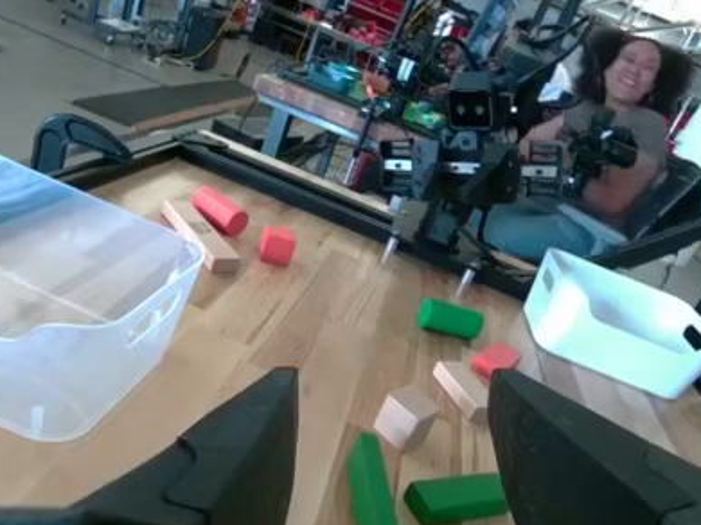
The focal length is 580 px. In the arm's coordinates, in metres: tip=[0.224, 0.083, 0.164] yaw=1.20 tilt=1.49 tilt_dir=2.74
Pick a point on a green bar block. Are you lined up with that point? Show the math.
Green bar block: at (372, 500)
Where the gripper would land, going straight down: below the image
Gap right in the image ≈ 0.060 m
Gap up in the image ≈ 0.157 m
Image right, in the arm's axes = (cos(yaw), sin(yaw)) = (cos(1.20), sin(1.20)) = (0.362, 0.932)
Image up, in the arm's axes = (-sin(yaw), cos(yaw)) = (-0.932, 0.362)
Move = gap right × image right + gap up × image up = 0.060 × (0.362, 0.932) + 0.157 × (-0.932, 0.362) = (-0.125, 0.113) m
Target = tip + move = (0.224, 0.083) + (-0.125, 0.113) = (0.099, 0.196) m
Length of the move = √((-0.125)² + 0.113²) = 0.169 m
Lined up (within 0.02 m)? 0.169 ≥ 0.02, so no
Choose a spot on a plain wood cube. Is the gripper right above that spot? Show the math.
Plain wood cube: at (408, 410)
Where the gripper would land, going straight down: below the image
Gap right in the image ≈ 0.085 m
Gap up in the image ≈ 0.240 m
Image right, in the arm's axes = (cos(yaw), sin(yaw)) = (cos(1.20), sin(1.20)) = (0.362, 0.932)
Image up, in the arm's axes = (-sin(yaw), cos(yaw)) = (-0.932, 0.362)
Move = gap right × image right + gap up × image up = 0.085 × (0.362, 0.932) + 0.240 × (-0.932, 0.362) = (-0.193, 0.166) m
Target = tip + move = (0.224, 0.083) + (-0.193, 0.166) = (0.031, 0.249) m
Length of the move = √((-0.193)² + 0.166²) = 0.255 m
Lined up (within 0.02 m)? 0.255 ≥ 0.02, so no
